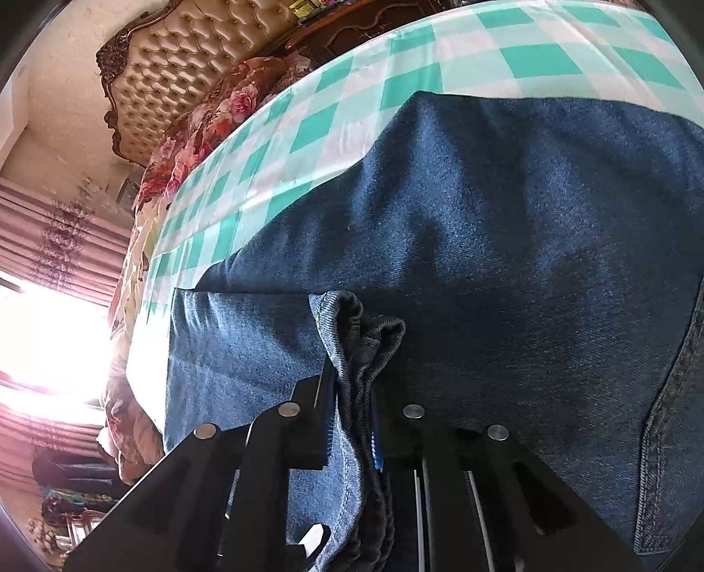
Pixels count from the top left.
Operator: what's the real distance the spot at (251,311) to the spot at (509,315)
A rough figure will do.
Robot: 156 millimeters
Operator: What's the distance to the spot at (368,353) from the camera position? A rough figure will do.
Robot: 106 millimeters
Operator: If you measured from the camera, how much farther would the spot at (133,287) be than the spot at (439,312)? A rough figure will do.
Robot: 638 millimeters
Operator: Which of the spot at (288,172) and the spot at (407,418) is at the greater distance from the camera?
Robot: The spot at (288,172)
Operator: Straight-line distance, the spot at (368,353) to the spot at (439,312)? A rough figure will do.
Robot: 32 millimeters
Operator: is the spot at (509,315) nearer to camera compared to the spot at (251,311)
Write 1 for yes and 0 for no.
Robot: 1
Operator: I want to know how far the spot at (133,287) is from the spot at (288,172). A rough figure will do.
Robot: 895 millimeters
